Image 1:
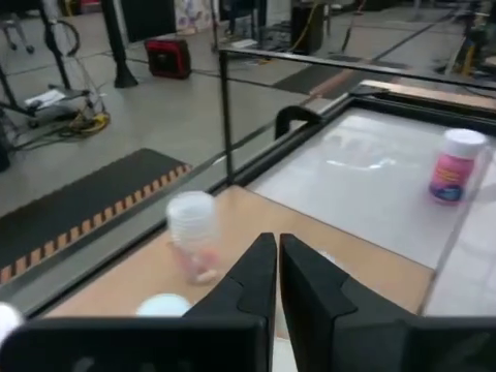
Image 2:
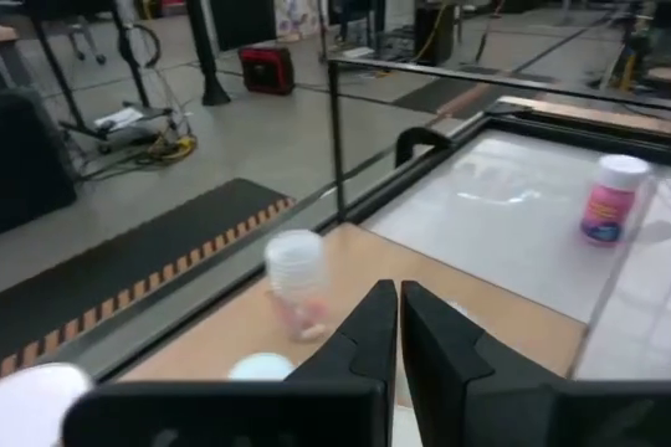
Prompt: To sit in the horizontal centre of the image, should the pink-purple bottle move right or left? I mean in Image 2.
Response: left

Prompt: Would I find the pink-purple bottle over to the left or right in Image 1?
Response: right

